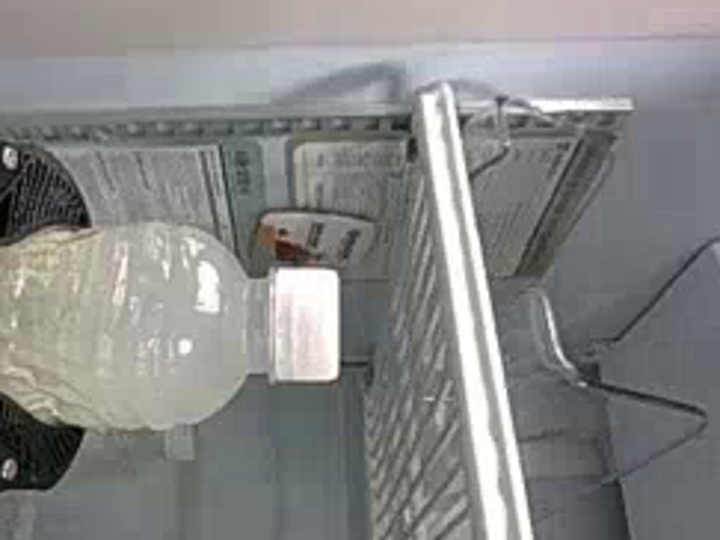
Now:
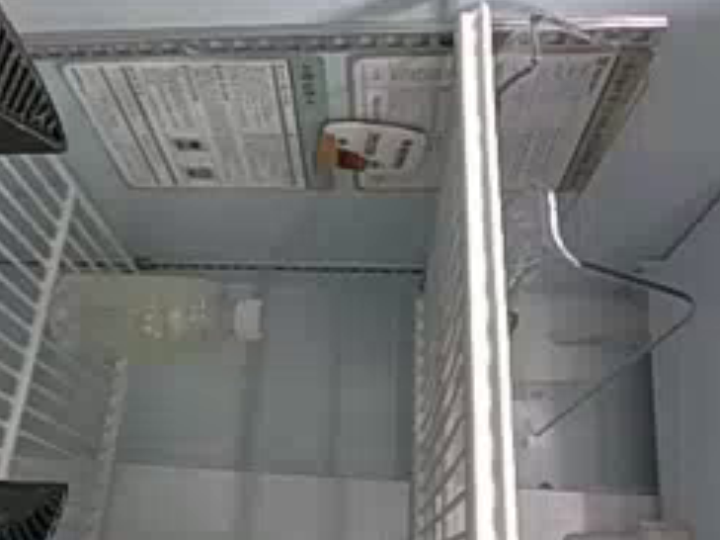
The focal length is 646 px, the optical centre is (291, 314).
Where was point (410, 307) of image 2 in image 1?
[357, 403]
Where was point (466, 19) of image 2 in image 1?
[428, 101]
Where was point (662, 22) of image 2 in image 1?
[627, 105]
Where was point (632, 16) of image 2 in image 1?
[596, 98]
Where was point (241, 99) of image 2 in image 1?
[165, 188]
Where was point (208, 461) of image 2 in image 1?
out of view
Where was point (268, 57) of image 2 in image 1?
[196, 143]
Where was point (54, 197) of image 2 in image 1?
out of view
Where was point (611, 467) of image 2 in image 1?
out of view
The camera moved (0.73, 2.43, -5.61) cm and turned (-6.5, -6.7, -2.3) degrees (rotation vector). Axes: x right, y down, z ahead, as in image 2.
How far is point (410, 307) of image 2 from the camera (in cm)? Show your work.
Same point in image 1: (357, 403)
Lens distortion: small
Without the rotation = (357, 403) rotated by (6.5, 6.7, 2.3) degrees = (431, 334)
Parallax in y = 334 - 307 = 27 px
Pixels from centre = 334 - 314 = 20 px
Depth = (focal length * move down - pixels from centre * move ahead) / parallax = (646 * 2.43 - 20 * (-5.61)) / 27 = (1569.78 - (-112.2)) / 27 = 1681.98 / 27 = 62.3 cm
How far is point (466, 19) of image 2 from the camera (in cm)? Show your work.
Same point in image 1: (428, 101)
Lens distortion: small
Without the rotation = (428, 101) rotated by (6.5, 6.7, 2.3) degrees = (529, 15)
Parallax in x = 529 - 466 = 63 px
Pixels from centre = 529 - 291 = 238 px
Depth = (focal length * move right - pixels from centre * move ahead) / parallax = (646 * 0.73 - 238 * (-5.61)) / 63 = (471.58 - (-1335.18)) / 63 = 1806.76 / 63 = 28.7 cm
